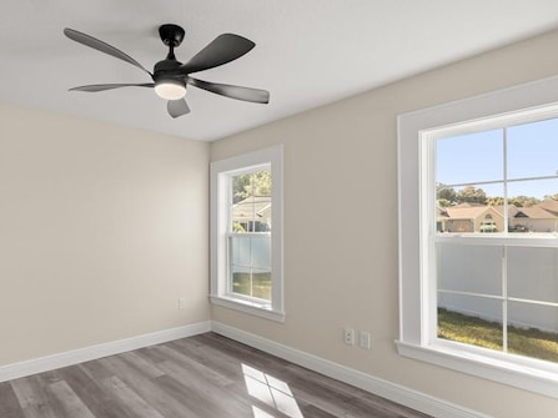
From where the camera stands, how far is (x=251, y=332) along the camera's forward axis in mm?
3814

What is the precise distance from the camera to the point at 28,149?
9.62ft

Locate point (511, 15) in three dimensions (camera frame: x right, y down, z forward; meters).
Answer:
(1.19, -1.01, 2.06)

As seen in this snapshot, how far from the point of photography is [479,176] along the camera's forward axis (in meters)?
2.54

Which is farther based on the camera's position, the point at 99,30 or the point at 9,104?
the point at 9,104

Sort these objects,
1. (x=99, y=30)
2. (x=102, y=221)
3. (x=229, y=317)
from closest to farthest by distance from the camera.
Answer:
(x=99, y=30) < (x=102, y=221) < (x=229, y=317)

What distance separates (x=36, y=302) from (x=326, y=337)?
8.74 feet

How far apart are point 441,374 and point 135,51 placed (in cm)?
295

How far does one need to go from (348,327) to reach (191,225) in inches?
87.5

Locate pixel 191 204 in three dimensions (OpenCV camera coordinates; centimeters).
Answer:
(-110, -6, 425)

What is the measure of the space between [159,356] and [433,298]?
8.48ft

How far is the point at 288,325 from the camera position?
3.46 meters

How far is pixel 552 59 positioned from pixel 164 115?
289 centimetres

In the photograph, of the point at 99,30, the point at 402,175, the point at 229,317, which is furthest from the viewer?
the point at 229,317

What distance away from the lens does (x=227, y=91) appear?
2093 millimetres

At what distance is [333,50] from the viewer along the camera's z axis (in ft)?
7.58

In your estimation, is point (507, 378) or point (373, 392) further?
point (373, 392)

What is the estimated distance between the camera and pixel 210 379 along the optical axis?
2896 millimetres

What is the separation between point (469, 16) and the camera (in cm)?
205

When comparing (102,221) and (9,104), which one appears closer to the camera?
(9,104)

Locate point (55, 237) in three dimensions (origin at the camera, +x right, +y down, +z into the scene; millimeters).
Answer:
(-2127, 272, 3068)

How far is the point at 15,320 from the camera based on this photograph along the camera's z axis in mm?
2780

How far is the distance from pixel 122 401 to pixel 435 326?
7.84 ft
